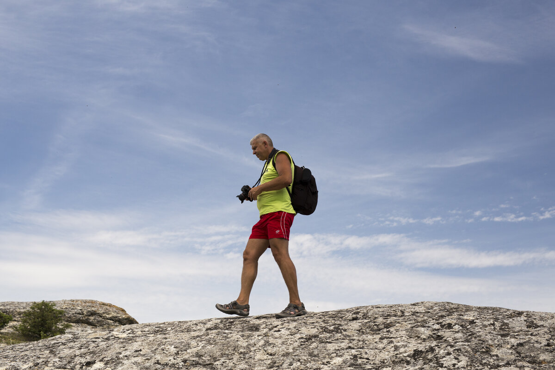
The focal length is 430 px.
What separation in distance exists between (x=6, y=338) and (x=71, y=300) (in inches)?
89.5

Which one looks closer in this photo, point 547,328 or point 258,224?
point 547,328

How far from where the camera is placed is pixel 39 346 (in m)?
6.29

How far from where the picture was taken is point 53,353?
584 cm

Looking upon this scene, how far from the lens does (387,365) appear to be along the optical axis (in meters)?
4.39

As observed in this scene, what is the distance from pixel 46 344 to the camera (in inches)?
249

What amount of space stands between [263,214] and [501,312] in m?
3.55

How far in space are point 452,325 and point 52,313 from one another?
11358 mm

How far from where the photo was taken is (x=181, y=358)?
5059 mm

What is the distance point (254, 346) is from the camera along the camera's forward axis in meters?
5.12

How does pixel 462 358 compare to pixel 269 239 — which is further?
pixel 269 239

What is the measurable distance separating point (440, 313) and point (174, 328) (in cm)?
366

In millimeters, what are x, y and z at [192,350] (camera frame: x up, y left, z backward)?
(-1986, 1017, -5188)

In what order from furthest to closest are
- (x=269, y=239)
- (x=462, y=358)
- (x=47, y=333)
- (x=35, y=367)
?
(x=47, y=333) > (x=269, y=239) > (x=35, y=367) > (x=462, y=358)

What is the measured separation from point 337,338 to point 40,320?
1029 cm

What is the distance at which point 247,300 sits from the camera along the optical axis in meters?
6.79

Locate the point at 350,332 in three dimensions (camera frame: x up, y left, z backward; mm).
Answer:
(-1820, -906, -5352)

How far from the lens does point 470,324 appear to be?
16.4 ft

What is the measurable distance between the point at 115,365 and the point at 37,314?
28.8 ft

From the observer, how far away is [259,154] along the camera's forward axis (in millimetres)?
7172

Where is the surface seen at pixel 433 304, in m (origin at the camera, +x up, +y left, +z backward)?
(-1.70, -2.23, -6.20)

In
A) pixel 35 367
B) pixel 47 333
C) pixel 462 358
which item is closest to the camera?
pixel 462 358

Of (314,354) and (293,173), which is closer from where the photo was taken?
(314,354)
